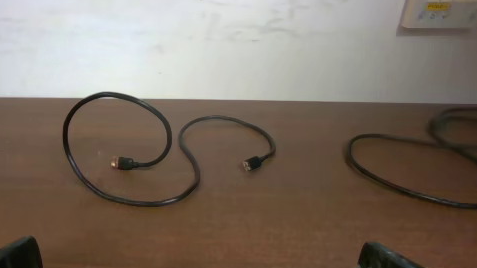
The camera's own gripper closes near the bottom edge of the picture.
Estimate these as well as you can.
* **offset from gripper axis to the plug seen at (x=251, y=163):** 6.4cm right, 13.2cm down
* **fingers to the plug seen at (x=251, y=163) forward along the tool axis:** 30.5cm
